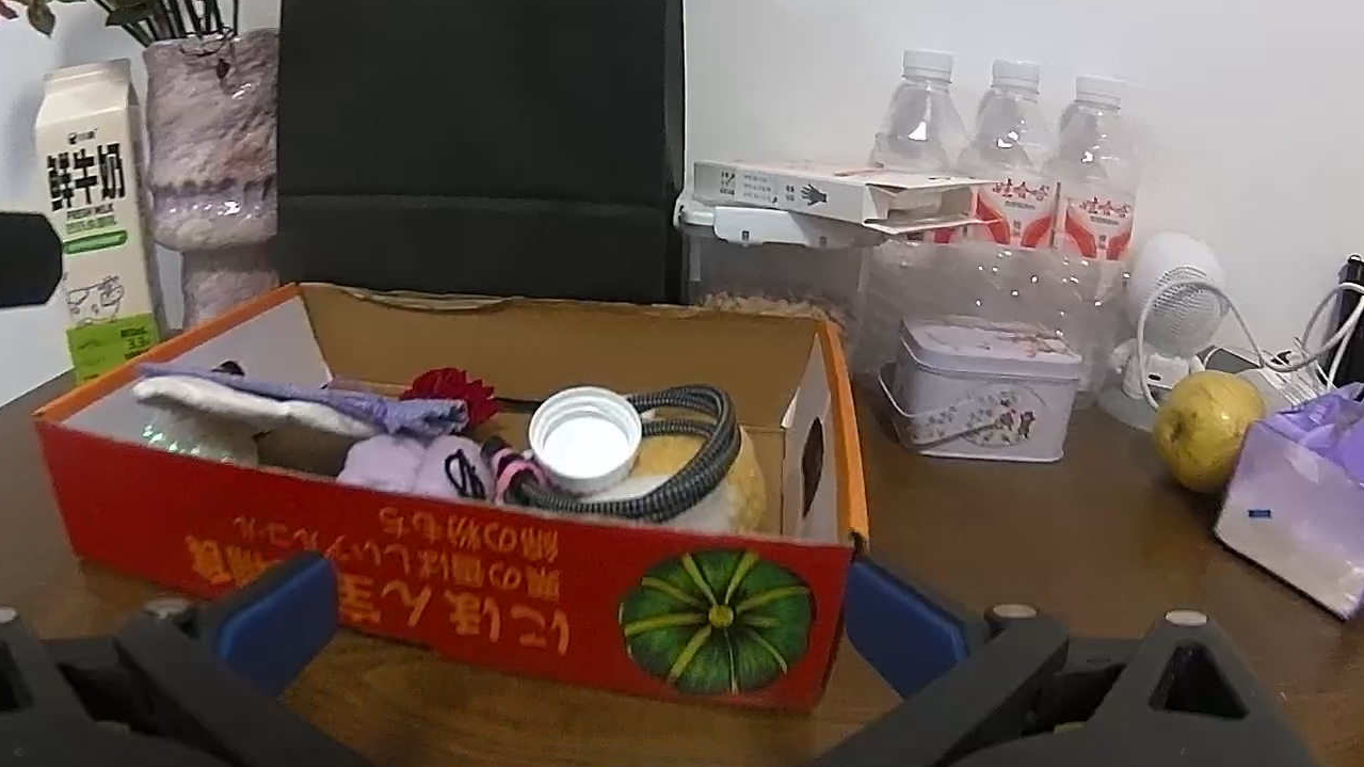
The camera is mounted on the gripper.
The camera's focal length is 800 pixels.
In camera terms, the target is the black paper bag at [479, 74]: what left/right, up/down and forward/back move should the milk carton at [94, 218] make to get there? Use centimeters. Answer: right 28.1, then up 6.3, then back 3.7
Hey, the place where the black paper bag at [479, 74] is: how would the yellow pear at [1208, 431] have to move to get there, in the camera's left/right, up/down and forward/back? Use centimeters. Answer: left 39.6, then up 20.2, then forward 9.7
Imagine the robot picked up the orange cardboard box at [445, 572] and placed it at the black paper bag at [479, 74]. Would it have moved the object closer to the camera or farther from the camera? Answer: farther
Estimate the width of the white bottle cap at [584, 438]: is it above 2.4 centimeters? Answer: yes
